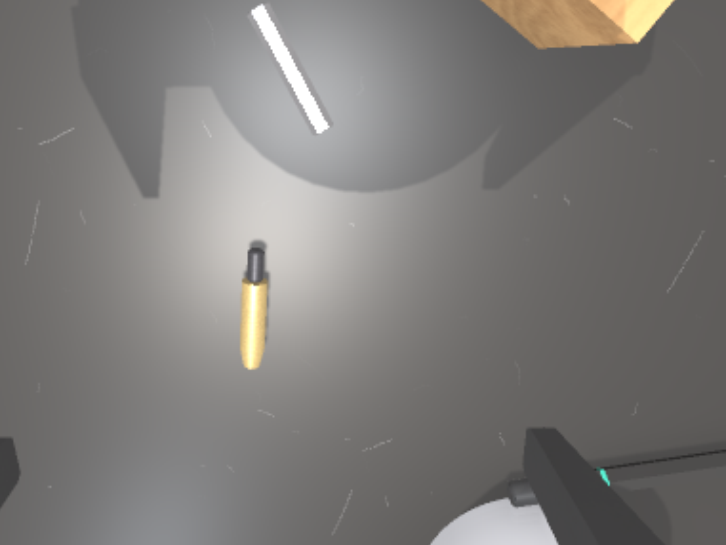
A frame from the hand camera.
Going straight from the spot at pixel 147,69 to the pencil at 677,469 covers 232 millimeters.
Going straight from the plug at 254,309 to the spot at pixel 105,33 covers 96 millimeters.
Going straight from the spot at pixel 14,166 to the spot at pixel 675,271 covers 222 millimeters.
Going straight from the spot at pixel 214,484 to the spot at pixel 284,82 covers 152 millimeters.
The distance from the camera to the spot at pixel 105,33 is 174 millimeters.
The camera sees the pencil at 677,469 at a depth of 232 millimeters.
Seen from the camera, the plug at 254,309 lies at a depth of 197 millimeters.
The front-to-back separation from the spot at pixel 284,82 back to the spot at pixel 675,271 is 35 millimeters.
